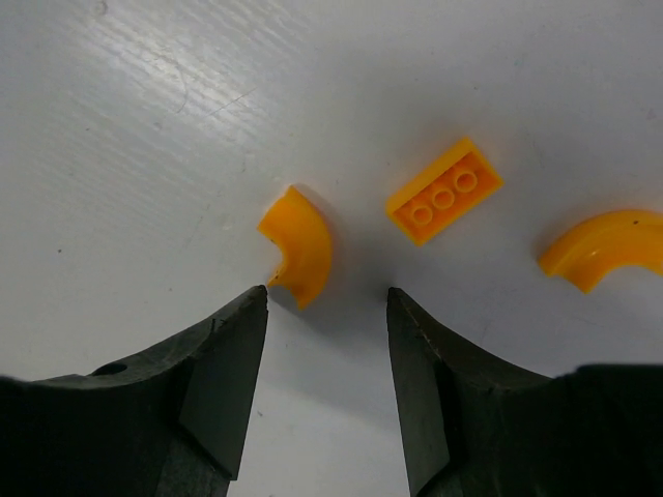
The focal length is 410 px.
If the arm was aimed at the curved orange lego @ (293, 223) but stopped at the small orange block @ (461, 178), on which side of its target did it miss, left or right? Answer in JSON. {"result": "right"}
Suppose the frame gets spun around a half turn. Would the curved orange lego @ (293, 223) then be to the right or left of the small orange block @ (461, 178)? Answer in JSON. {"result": "right"}
